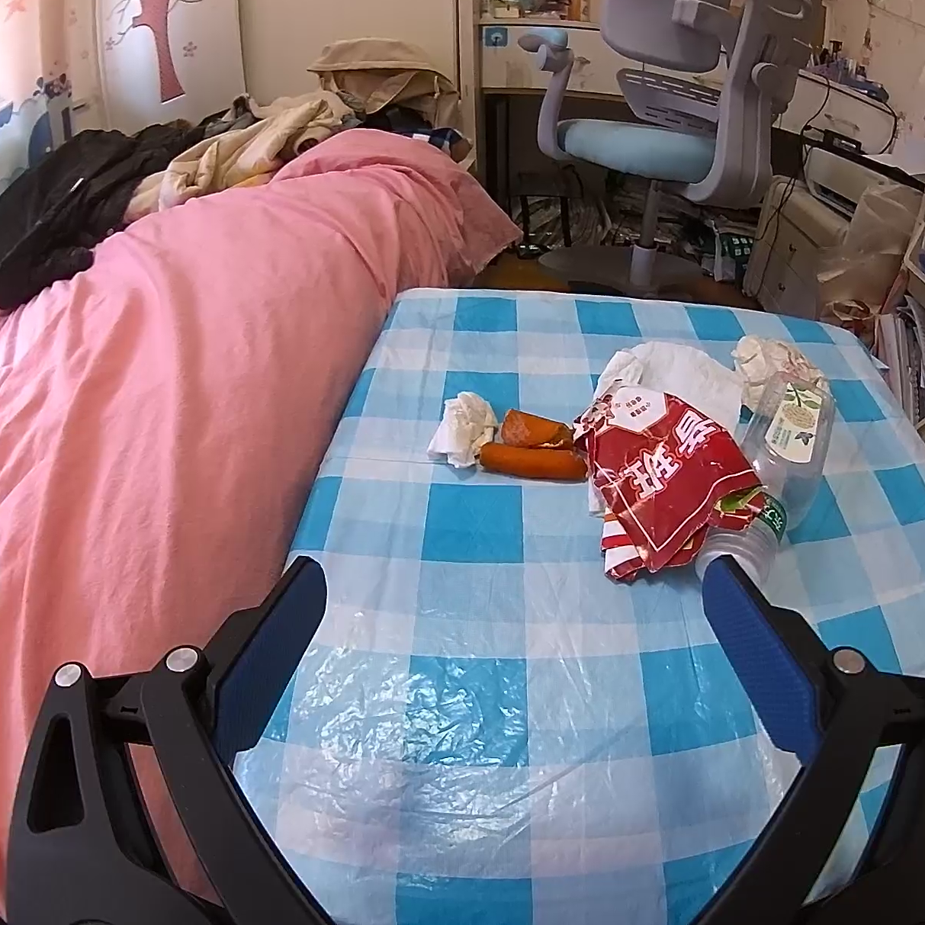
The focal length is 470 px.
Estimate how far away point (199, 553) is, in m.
0.20
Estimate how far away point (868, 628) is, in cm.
20.1
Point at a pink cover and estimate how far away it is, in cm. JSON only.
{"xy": [114, 451], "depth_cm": 22.2}
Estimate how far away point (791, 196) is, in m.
1.01
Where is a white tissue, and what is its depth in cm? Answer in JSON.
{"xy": [470, 424], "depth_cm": 30.1}
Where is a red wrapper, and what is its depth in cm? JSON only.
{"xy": [665, 465], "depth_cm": 25.5}
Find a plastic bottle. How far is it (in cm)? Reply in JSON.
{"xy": [788, 434], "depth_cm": 24.3}
